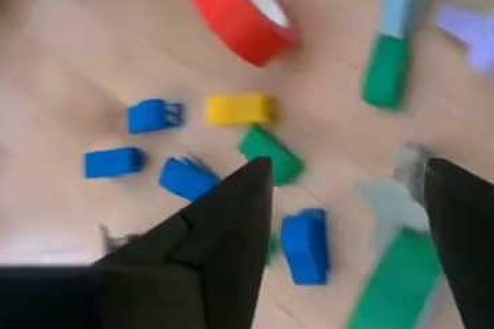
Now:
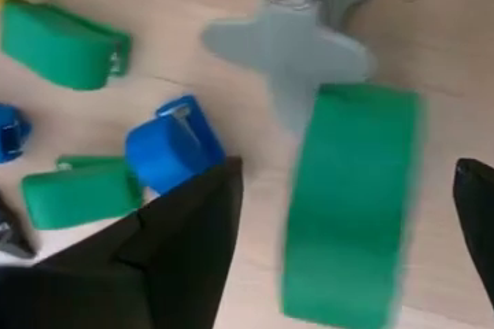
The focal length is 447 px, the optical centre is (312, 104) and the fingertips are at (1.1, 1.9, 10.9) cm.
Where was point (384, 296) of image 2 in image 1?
out of view
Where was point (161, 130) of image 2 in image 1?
[305, 224]
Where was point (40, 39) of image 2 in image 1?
[259, 148]
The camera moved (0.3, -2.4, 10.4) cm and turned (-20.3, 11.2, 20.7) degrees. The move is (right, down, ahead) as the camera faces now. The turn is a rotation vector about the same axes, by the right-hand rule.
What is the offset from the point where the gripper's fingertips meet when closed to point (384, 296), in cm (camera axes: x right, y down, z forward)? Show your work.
Match in image 1: out of view, so can't triangulate
Depth by eye ≈ 9.2 cm
Right of the camera = (x - centre x) · depth / focal length = (384 - 312) · 9.2 / 447 = 1.5 cm
Down from the camera = (y - centre y) · depth / focal length = (296 - 104) · 9.2 / 447 = 4.0 cm
From the fingertips = (right, down, depth) - fingertips = (1.5, 4.0, 9.2) - (1.1, 1.9, 10.9) = (0.4, 2.1, -1.7) cm
Between the fingers? maybe
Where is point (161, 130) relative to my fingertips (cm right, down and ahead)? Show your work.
Match in image 1: (305, 224)
Lens distortion: small
Without the rotation = (305, 224) rotated by (20.3, -11.2, -20.7) degrees = (233, 77)
Parallax in x = 233 - 161 = 72 px
Pixels from centre = 233 - 312 = -79 px
Depth = (focal length · move right - pixels from centre · move ahead) / parallax = (447 · 0.3 - (-79) · 10.4) / 72 = (134.1 - (-821.6)) / 72 = 955.7 / 72 = 13.3 cm
Right of the camera = (x - centre x) · depth / focal length = (161 - 312) · 13.3 / 447 = -4.5 cm
Down from the camera = (y - centre y) · depth / focal length = (130 - 104) · 13.3 / 447 = 0.8 cm
From the fingertips = (right, down, depth) - fingertips = (-4.5, 0.8, 13.3) - (1.1, 1.9, 10.9) = (-5.6, -1.1, 2.4) cm
Between the fingers? no
